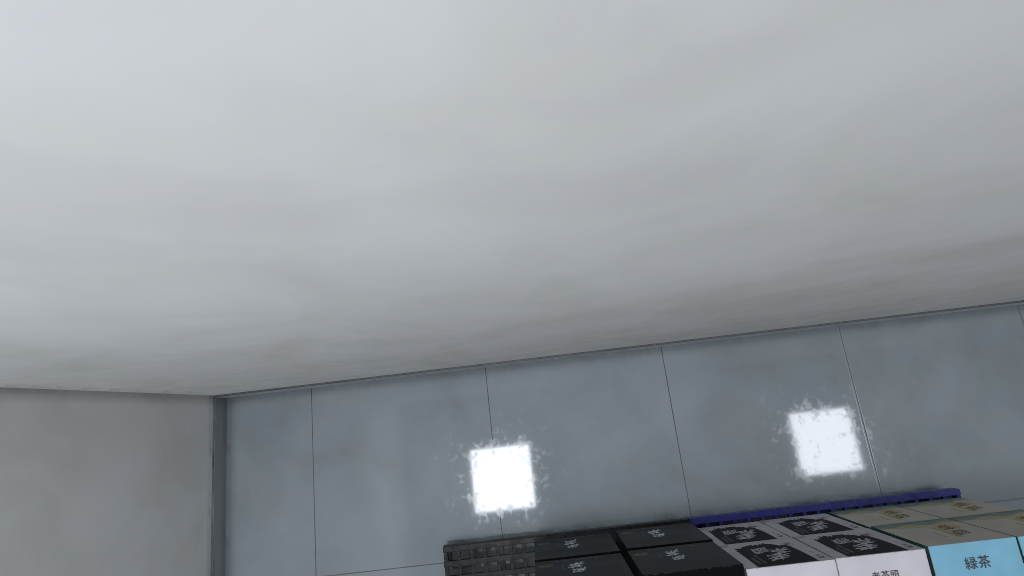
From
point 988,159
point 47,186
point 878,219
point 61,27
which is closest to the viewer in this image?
point 61,27

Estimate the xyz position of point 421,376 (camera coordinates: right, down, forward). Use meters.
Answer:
(-0.411, 0.402, 2.376)

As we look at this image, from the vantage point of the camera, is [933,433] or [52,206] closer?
[52,206]

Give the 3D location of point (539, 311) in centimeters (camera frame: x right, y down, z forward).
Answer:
(6.3, 5.4, 119.5)

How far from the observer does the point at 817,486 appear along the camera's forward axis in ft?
7.231

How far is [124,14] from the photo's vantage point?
10.21 inches

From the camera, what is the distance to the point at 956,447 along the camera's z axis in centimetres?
221.6

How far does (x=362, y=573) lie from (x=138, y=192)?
2.204 meters

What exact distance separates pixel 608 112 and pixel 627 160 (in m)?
0.092

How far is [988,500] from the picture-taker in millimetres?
2165

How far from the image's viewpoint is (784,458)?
2.234 metres

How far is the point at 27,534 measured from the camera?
141.1cm

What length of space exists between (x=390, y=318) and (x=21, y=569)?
1288 millimetres

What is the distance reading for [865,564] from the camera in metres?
1.564

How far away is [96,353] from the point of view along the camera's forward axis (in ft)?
3.567

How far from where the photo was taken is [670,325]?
1722 mm

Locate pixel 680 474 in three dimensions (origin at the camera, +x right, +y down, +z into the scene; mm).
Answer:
(721, 798, 2237)

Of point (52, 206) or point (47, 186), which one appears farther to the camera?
point (52, 206)

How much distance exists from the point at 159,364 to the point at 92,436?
620mm

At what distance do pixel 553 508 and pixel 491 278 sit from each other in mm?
1688

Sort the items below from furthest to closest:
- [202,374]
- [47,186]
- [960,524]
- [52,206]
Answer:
1. [960,524]
2. [202,374]
3. [52,206]
4. [47,186]

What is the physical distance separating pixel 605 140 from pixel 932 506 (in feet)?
7.868

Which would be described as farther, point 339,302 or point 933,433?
point 933,433
